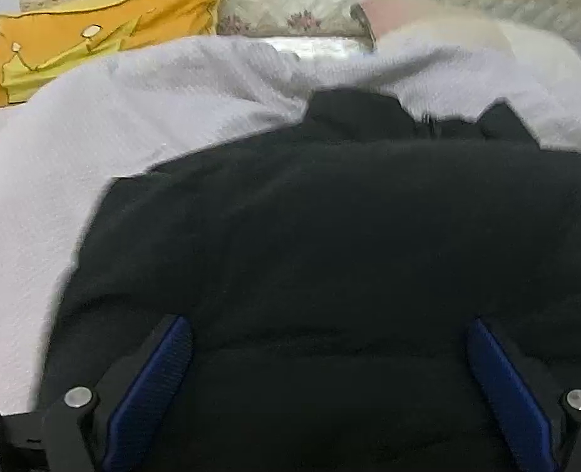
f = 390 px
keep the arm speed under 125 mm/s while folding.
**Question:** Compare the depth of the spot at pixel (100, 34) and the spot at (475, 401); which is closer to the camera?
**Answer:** the spot at (475, 401)

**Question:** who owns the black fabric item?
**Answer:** can't tell from the photo

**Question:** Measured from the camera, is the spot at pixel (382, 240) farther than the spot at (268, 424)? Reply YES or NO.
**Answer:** YES

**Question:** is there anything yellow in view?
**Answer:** yes, there's something yellow in the top left corner.

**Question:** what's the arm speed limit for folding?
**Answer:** the arm should stay under 125 mm/s.

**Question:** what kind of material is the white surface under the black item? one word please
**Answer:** fabric

